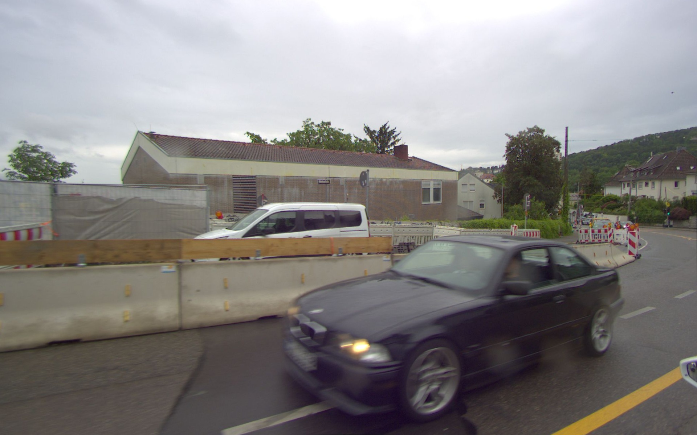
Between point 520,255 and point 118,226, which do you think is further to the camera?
point 118,226

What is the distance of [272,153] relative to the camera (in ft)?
79.0

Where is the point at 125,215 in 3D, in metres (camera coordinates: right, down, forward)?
(-5.80, -0.11, 9.16)

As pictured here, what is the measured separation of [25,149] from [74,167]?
3.44 meters

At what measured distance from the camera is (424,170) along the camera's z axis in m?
32.7

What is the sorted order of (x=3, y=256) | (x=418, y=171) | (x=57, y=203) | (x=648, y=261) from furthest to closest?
(x=418, y=171) → (x=648, y=261) → (x=57, y=203) → (x=3, y=256)

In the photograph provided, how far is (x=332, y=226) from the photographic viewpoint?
9.50 meters

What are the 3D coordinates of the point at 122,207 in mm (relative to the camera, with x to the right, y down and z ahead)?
(-5825, -307, 9094)

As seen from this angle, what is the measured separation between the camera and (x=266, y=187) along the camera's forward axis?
71.2 feet

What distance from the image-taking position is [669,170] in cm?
7079

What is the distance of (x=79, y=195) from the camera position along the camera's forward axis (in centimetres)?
873

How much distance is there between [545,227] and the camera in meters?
28.3

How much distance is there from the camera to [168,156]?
17.9m

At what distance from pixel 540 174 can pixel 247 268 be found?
192 ft

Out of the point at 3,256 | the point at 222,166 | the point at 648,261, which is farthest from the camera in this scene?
the point at 222,166

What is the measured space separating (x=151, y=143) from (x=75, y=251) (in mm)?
17850

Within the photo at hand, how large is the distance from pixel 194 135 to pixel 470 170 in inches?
1855

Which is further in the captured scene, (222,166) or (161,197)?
(222,166)

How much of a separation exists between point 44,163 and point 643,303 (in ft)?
131

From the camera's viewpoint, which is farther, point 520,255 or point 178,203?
point 178,203

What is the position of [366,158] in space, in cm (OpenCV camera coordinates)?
(131, -516, 3104)

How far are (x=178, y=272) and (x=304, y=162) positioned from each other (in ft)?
63.2

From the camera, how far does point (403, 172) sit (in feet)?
100
